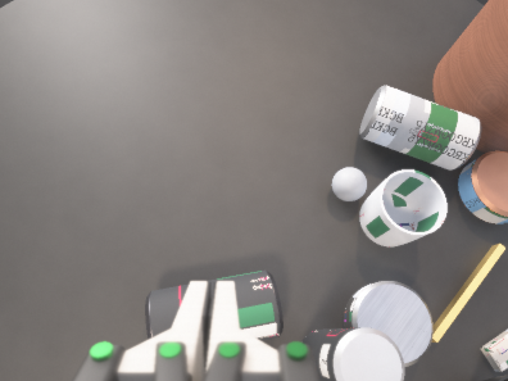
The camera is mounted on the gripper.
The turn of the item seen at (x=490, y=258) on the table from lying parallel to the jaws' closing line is 46°.
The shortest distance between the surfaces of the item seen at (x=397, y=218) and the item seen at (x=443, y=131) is 4.4 cm.
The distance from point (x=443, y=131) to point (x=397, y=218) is 11.0 cm.
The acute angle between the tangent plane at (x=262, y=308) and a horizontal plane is 8°.
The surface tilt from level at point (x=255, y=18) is 0°.
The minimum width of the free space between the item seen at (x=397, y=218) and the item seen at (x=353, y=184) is 0.7 cm.
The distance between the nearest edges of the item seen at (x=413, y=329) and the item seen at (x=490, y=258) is 0.8 cm.
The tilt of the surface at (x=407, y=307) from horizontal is 0°.
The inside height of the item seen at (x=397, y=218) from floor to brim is 5.8 cm.
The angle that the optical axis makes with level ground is 68°.
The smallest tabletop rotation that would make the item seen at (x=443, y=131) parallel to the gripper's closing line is 20°.
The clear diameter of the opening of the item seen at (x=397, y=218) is 6.7 cm.
